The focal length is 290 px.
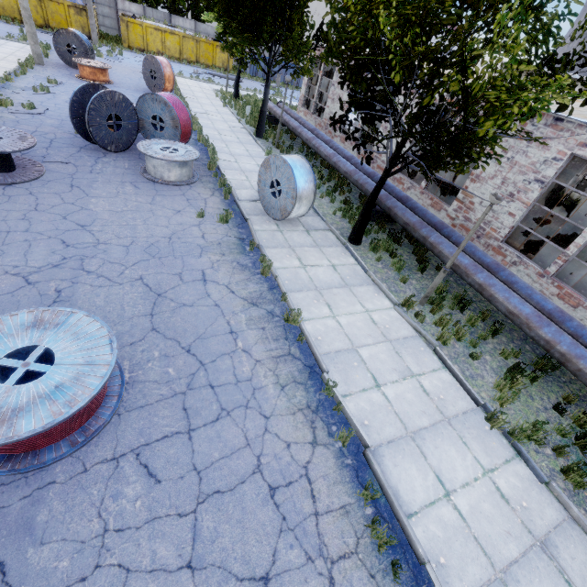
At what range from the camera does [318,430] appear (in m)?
5.03

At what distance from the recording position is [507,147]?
10.2 metres

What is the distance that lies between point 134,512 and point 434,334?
282 inches

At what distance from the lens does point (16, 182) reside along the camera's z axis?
27.3ft

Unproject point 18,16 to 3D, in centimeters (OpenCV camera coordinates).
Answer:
(-2571, -2597, 2747)

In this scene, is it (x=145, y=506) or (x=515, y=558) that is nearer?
(x=145, y=506)

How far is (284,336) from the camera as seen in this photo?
21.1ft

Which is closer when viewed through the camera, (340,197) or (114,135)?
(114,135)

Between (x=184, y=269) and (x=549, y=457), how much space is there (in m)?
8.73

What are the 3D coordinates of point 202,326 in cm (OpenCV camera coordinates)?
(-190, 68, 612)

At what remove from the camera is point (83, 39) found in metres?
19.0

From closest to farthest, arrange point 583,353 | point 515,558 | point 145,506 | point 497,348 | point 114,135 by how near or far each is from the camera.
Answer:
point 145,506 < point 515,558 < point 583,353 < point 497,348 < point 114,135

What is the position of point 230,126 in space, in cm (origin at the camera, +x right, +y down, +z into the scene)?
(-389, -1035, 1816)

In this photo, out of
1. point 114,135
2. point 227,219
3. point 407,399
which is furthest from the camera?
point 114,135

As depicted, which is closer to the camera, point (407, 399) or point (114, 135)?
point (407, 399)

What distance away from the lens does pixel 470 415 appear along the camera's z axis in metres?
6.03

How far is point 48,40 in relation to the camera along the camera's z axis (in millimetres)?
24891

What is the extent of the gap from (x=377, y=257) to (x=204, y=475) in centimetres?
786

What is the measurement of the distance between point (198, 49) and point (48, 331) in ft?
137

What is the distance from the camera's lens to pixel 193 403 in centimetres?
489

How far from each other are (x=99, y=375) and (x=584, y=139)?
1308 centimetres

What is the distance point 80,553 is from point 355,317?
6194 millimetres

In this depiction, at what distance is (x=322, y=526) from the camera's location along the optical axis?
4039 millimetres
